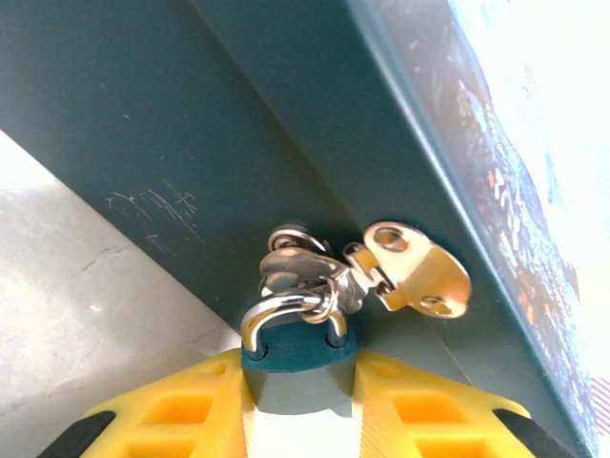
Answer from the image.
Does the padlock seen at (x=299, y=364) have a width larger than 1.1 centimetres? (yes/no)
yes

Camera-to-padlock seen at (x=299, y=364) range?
approx. 7.5 centimetres

